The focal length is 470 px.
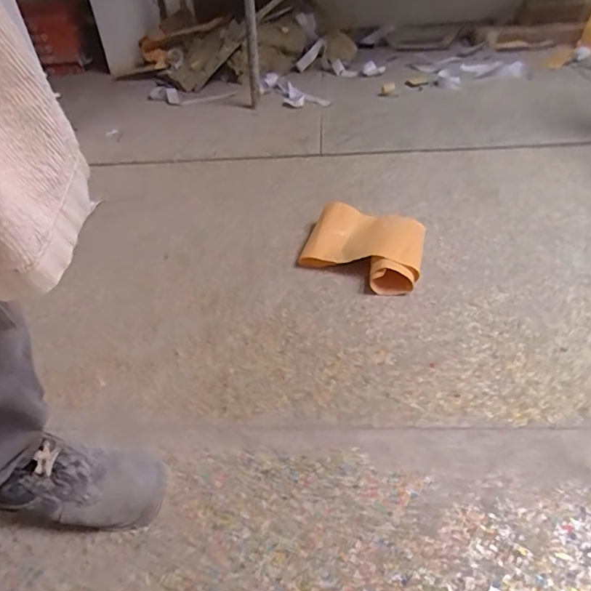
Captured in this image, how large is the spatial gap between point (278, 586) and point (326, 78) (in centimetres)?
218.3

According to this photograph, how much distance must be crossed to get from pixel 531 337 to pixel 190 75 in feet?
6.681

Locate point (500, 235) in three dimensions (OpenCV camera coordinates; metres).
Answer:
(0.519, -0.149, 1.202)

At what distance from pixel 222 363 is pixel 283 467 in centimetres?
26.2

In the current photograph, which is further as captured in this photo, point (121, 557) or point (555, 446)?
point (555, 446)

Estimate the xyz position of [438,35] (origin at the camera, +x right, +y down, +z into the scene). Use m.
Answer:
(0.725, -1.302, 2.492)

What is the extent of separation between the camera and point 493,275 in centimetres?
105.3

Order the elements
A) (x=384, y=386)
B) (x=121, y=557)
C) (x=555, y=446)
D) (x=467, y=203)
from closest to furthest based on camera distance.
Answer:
(x=121, y=557) < (x=555, y=446) < (x=384, y=386) < (x=467, y=203)

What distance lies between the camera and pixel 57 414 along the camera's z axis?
0.824 m

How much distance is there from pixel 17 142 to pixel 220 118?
6.392 feet

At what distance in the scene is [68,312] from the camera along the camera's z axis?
1.048 metres

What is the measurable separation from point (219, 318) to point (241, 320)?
0.161 ft

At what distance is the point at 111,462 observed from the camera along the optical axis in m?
0.666

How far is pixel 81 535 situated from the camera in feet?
2.123

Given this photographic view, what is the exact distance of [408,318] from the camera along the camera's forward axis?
0.965 meters

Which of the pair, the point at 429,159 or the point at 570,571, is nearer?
the point at 570,571

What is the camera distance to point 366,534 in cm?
61.9

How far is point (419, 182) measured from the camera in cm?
144.2

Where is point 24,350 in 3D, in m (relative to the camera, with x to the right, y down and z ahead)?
(-0.331, 0.068, 0.574)

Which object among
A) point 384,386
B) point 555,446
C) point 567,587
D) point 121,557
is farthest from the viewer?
point 384,386

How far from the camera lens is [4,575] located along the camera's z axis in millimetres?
604

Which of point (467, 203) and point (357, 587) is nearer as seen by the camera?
point (357, 587)

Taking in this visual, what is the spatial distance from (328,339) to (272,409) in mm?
196
